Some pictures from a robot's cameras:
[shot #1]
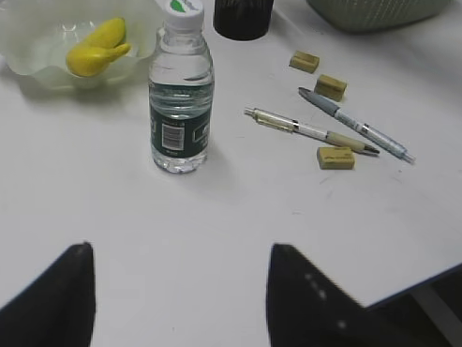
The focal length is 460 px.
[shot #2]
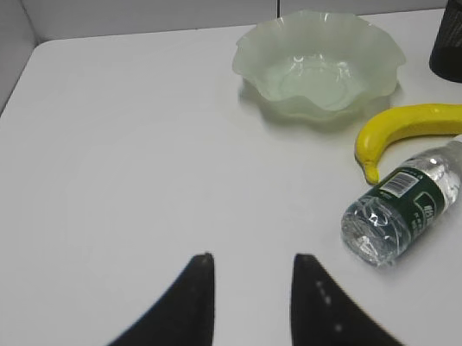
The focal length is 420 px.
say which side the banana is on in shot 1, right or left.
left
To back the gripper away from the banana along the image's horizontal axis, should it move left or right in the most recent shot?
left
